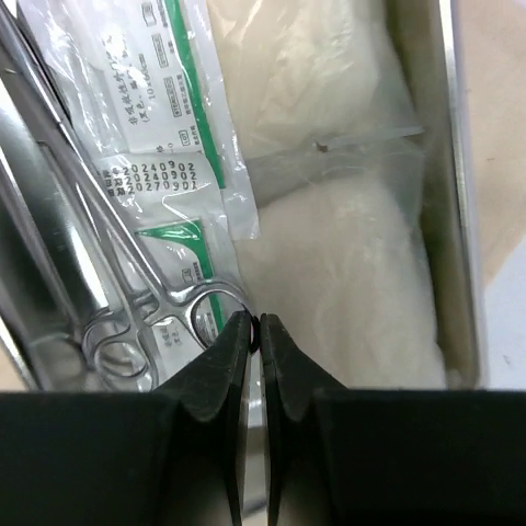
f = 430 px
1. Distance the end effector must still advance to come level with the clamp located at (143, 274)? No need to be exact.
It's 0.02 m.
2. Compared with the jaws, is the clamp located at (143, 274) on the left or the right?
Left, that's it.
